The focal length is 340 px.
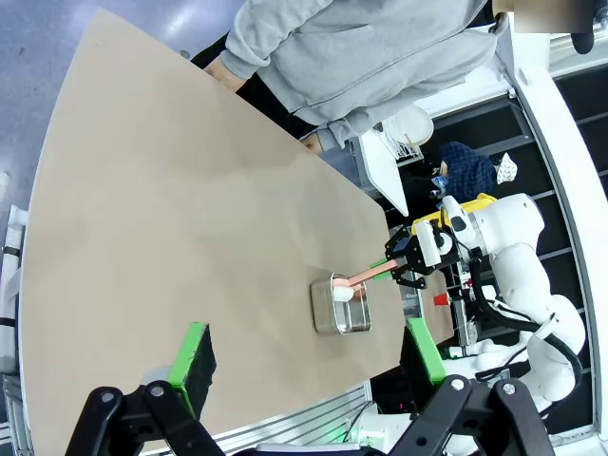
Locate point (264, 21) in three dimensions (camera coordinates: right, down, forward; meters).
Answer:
(-0.068, -0.370, 0.523)

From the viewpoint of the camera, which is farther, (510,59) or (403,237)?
(510,59)

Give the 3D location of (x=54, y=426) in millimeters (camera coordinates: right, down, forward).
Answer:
(-231, 179, 223)

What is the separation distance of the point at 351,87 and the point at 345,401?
2.878ft

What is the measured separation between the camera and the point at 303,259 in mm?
699

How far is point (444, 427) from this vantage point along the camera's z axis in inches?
3.32

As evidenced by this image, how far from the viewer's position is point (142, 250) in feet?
1.25

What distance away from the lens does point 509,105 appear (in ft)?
13.84

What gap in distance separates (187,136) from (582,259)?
454.0cm

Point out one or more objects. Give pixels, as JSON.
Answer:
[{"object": "pan", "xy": [341, 304]}]

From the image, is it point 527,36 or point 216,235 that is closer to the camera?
point 216,235

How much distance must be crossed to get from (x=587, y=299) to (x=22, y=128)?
16.935 feet

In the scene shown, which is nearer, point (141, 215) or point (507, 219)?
point (141, 215)

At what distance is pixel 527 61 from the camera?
3523 millimetres

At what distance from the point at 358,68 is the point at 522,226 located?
0.45 m

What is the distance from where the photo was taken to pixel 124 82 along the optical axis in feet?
1.33

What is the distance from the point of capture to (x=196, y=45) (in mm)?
1859

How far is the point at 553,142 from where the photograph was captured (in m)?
3.55
